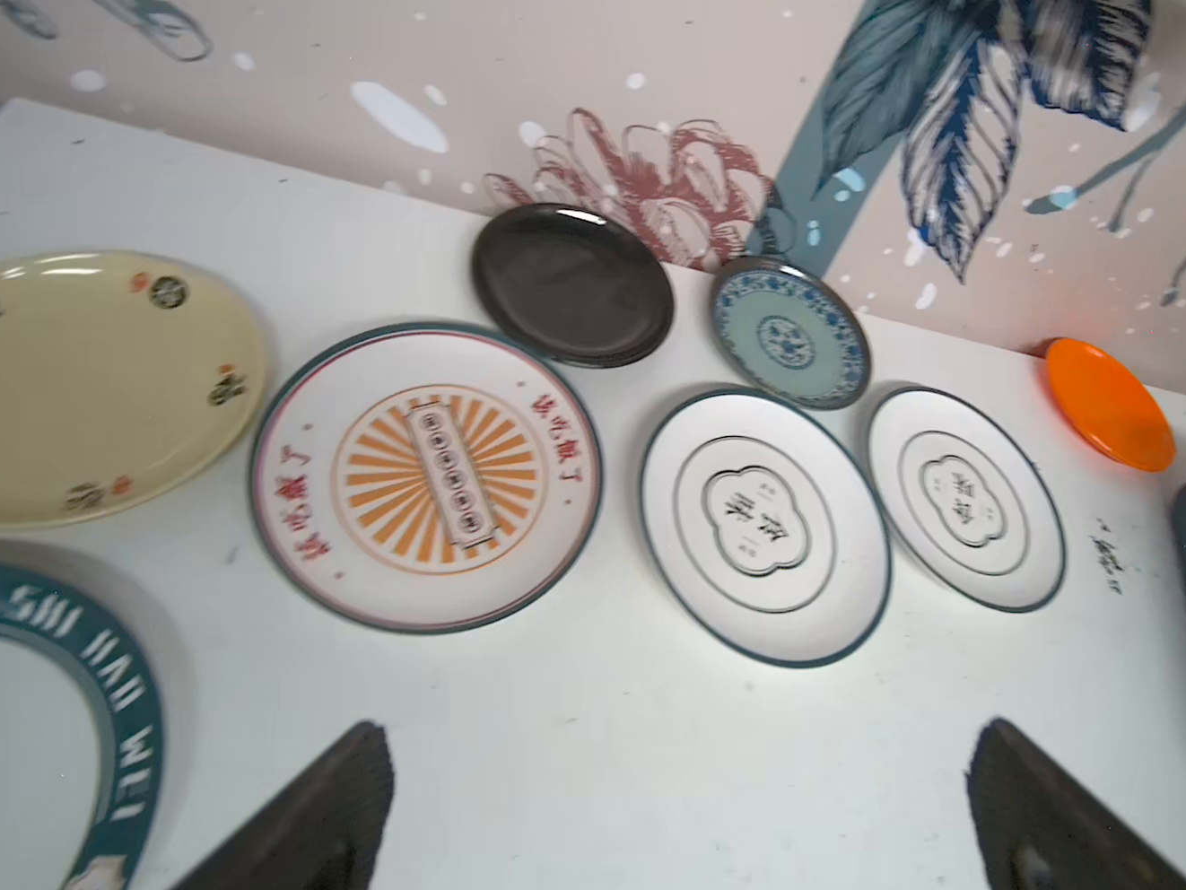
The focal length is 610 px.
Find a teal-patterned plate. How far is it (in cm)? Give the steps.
Location: (790, 335)
Opposite edges: (711, 293), (870, 373)
Span in the image = √((870 − 711)² + (373 − 293)²) = 178 px
True span ≈ 14.8 cm
Depth = focal length × true span ÷ span in the image = 610 × 14.8 ÷ 178 = 50.7 cm
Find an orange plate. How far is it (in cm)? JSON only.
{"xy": [1102, 396], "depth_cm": 63.5}
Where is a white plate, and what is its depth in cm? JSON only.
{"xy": [766, 537], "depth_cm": 40.0}
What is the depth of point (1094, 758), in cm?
39.8
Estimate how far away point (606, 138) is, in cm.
45.0
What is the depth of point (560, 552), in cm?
33.4
